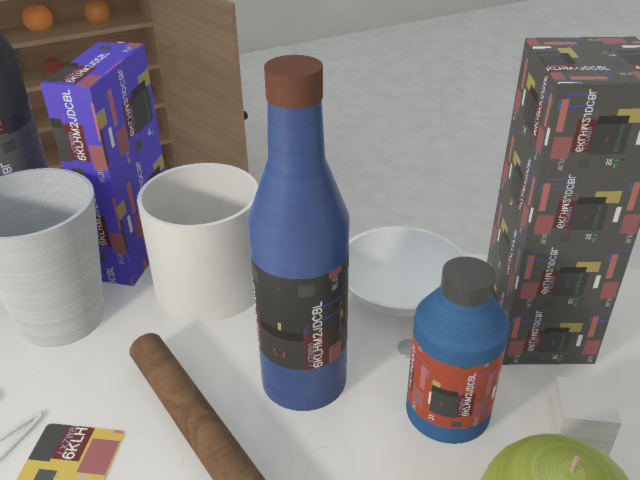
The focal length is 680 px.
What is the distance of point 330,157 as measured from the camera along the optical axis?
248.1cm

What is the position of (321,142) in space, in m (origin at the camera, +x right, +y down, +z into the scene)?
(0.001, -0.052, 0.363)

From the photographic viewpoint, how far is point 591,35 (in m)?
3.489

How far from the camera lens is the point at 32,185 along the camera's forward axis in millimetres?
507

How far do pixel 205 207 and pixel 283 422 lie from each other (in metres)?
0.205

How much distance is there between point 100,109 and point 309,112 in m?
0.200

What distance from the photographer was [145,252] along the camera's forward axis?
1.893 feet

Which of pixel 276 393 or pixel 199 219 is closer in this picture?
pixel 276 393

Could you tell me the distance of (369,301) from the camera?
50.1cm

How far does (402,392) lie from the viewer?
469 mm

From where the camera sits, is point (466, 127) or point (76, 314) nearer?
point (76, 314)

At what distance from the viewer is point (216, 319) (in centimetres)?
52.8

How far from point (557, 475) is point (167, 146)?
220.2 cm

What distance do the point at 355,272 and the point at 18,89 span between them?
29.0cm

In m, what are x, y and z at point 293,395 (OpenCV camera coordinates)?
(-0.018, 0.103, 0.448)

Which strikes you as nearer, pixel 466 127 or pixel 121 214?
pixel 121 214

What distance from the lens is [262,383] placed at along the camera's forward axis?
473mm

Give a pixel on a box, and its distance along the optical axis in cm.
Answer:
(109,145), 49.6 cm
